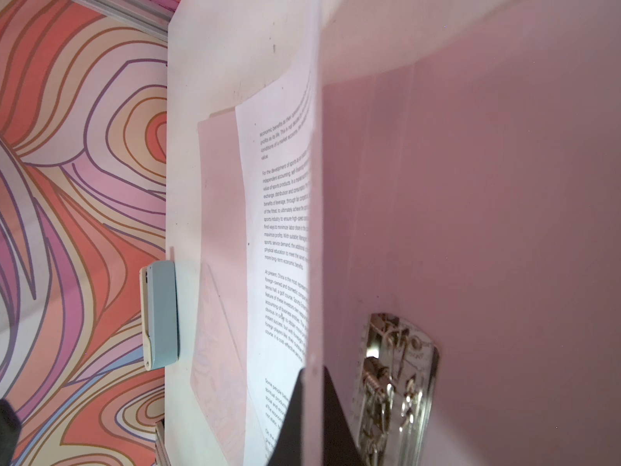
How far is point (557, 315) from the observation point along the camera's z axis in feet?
0.260

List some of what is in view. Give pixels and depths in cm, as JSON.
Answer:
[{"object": "silver clip", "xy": [399, 387], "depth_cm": 12.0}]

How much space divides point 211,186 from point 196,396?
254 millimetres

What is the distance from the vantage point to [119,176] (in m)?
0.465

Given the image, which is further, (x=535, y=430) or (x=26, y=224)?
(x=26, y=224)

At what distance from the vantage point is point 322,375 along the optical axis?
3.41 inches

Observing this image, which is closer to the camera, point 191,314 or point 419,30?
point 419,30

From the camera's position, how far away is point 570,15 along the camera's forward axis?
0.250 feet

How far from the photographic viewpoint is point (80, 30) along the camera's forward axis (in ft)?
1.364

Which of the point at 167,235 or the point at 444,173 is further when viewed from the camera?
the point at 167,235

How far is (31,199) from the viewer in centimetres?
39.7

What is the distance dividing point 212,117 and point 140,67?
12.26 inches

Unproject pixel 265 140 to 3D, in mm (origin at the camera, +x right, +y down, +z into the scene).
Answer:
(-35, -67, 201)

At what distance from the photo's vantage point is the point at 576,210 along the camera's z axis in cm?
7.6

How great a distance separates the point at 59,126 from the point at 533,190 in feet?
1.926

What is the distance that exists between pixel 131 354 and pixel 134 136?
38.7 centimetres

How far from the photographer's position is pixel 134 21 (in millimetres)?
454

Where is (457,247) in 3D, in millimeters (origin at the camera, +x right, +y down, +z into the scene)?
(56, 5, 101)
